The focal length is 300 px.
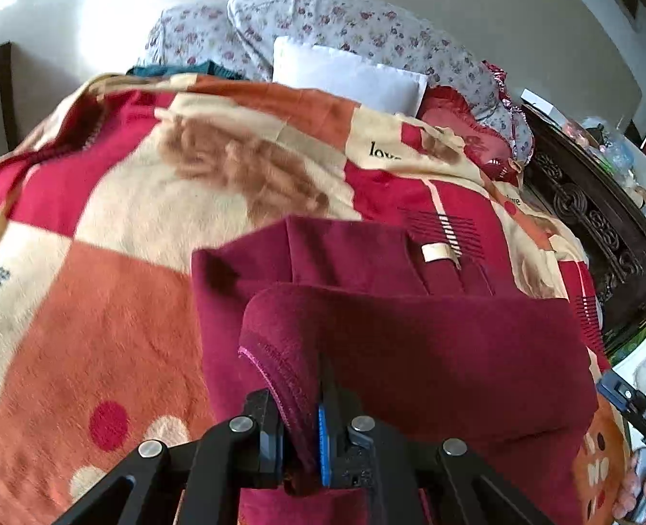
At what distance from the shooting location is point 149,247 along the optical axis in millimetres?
189

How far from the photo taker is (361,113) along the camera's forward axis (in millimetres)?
428

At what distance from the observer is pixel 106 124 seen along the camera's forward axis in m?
0.295

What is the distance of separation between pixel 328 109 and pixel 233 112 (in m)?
0.153

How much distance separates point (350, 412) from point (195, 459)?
0.048 m

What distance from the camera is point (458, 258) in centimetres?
29.7

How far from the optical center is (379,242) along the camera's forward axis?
23.5 centimetres

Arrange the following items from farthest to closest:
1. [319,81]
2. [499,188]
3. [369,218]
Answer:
[499,188] → [319,81] → [369,218]

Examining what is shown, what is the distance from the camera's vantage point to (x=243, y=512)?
0.120 metres

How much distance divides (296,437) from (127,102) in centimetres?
42.7

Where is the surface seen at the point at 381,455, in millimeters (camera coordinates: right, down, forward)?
(16, 47, 61)

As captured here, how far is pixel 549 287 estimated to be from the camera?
1.420 ft

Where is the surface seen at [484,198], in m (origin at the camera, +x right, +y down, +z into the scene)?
(0.262, -0.108, 0.422)

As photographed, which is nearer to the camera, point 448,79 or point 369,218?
point 369,218

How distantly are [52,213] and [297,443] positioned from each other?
0.881ft

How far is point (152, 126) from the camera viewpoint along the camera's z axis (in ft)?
0.882

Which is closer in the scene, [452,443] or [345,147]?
[452,443]

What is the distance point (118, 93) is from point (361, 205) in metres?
0.367

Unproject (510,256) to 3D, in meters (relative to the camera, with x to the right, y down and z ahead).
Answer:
(0.283, -0.015, 0.381)

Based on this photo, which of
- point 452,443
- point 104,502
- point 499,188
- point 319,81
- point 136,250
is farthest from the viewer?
point 499,188

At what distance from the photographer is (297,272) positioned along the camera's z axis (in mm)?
193

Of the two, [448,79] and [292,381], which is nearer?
[292,381]

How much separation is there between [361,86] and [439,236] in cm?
48.2
